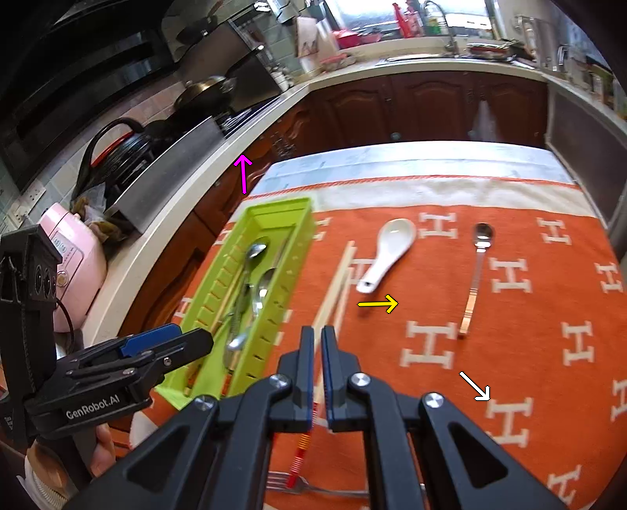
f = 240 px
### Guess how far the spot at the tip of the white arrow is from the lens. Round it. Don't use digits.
Fourteen centimetres.

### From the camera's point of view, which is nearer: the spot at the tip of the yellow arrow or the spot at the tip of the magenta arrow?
The spot at the tip of the yellow arrow.

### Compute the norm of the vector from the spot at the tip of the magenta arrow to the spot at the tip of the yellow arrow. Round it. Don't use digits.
Fifty-five centimetres.

